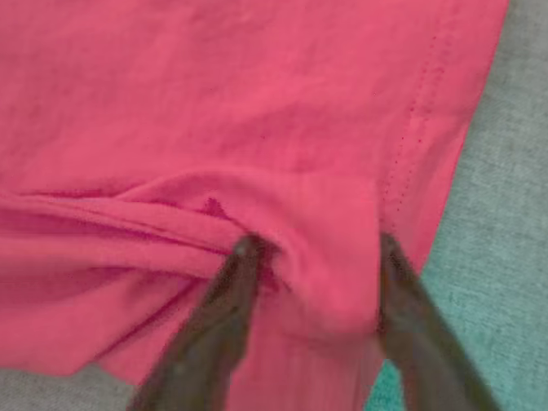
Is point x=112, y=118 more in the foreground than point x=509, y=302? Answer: No.
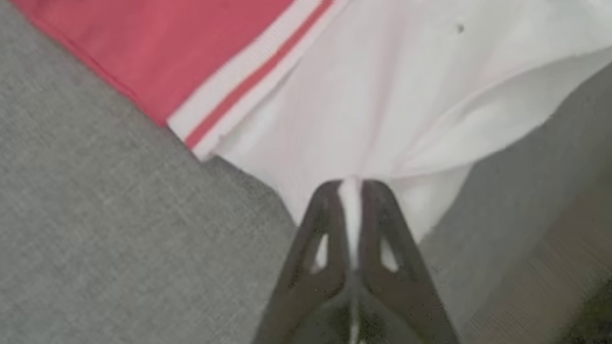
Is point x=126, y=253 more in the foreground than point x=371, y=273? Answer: No.
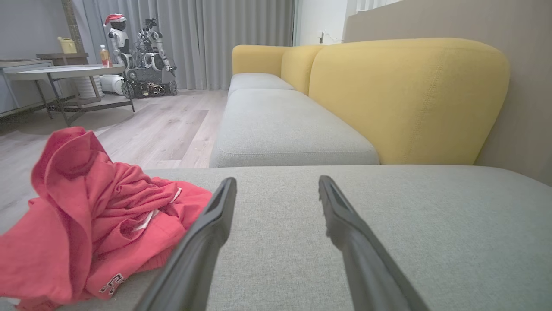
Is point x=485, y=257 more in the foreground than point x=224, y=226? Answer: No.
